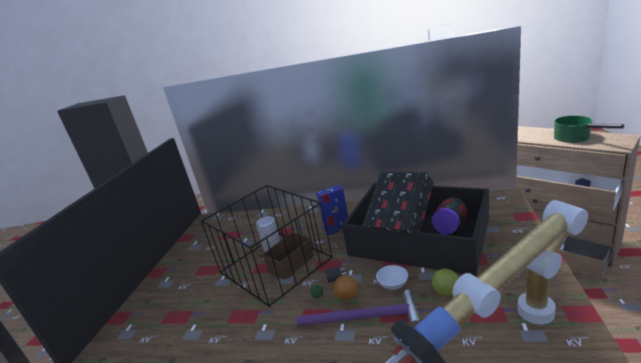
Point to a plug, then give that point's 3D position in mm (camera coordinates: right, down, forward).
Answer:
[334,274], at (43, 281, 1160)

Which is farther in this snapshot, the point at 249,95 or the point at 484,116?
the point at 249,95

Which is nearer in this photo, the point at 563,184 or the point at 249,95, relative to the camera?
the point at 249,95

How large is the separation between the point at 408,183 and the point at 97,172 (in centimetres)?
195.3

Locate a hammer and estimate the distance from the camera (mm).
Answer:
[366,313], 993 mm

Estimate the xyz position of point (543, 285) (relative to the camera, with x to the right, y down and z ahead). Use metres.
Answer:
(0.501, 0.234, 0.859)

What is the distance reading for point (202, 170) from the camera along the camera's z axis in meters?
1.758

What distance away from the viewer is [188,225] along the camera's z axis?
166.3 centimetres

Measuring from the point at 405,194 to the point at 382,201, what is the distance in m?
0.079

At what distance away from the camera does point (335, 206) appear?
136.6 cm

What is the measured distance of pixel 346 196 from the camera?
5.541 feet

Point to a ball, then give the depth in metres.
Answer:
(316, 291), 1.089 metres

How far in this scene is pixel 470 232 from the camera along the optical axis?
4.108ft

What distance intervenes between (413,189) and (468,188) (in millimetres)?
246

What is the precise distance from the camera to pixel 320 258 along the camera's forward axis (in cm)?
128.3

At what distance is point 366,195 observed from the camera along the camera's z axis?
1.368 meters

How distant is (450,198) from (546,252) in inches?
17.31

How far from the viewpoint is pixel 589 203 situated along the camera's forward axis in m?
1.896

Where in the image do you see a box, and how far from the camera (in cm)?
(399, 202), 115.9 cm

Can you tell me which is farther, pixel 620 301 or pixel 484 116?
pixel 620 301

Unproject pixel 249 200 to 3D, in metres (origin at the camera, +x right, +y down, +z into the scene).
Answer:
(-0.331, 0.090, 1.788)
